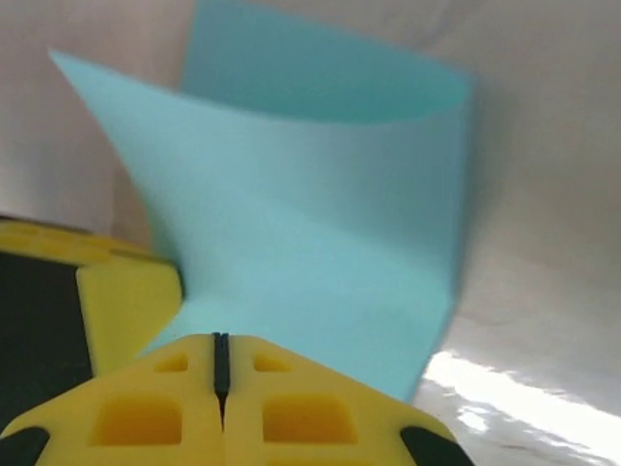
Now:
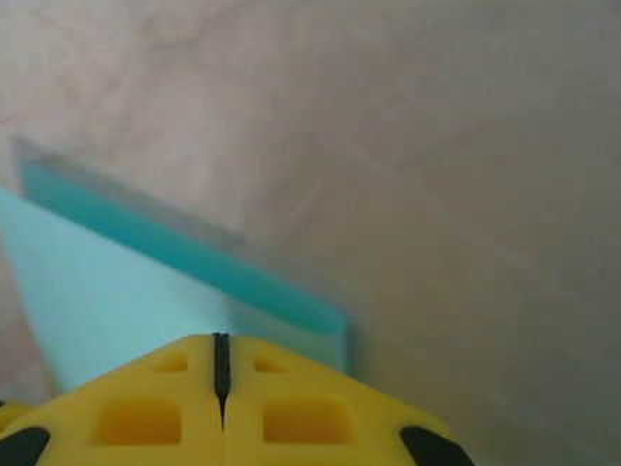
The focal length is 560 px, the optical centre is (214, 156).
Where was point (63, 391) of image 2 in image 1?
[161, 228]
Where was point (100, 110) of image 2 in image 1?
out of view
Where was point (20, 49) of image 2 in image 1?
out of view
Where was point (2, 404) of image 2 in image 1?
[88, 240]
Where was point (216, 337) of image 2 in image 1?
on the gripper
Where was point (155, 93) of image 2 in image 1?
out of view
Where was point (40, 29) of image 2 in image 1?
out of view
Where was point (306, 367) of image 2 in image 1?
on the gripper
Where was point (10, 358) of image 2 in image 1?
[102, 203]
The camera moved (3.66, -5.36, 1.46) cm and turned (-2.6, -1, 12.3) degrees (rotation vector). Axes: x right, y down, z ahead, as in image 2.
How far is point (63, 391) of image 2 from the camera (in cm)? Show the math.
Match in image 1: (161, 228)
Lens distortion: small
Without the rotation = (161, 228) rotated by (2.6, 1, -12.3) degrees = (185, 211)
Parallax in y = 211 - 391 = -180 px
Pixels from centre = 211 - 156 = 55 px
Depth = (focal length × move down - pixels from centre × move ahead) / parallax = (560 × (-5.36) - 55 × 1.46) / (-180) = (-3001.6 - 80.3) / (-180) = -3081.9 / (-180) = 17.1 cm
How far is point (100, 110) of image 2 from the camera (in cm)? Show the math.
Match in image 1: out of view, so can't triangulate
Estimated depth ≈ 11.0 cm
